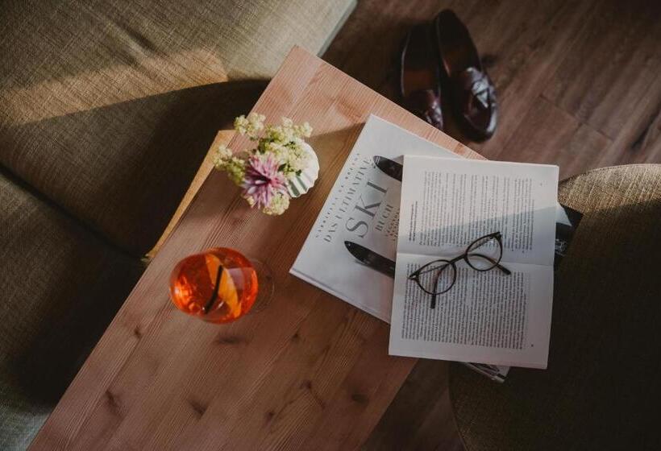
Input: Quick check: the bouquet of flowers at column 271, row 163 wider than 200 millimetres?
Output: No.
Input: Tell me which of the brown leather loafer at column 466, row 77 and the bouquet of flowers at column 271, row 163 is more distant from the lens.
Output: The brown leather loafer.
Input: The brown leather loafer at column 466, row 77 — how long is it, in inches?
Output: 10.7 inches.
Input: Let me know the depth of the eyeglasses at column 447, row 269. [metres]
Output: 1.035 metres.
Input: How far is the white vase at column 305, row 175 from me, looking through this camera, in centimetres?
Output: 100.0 centimetres.
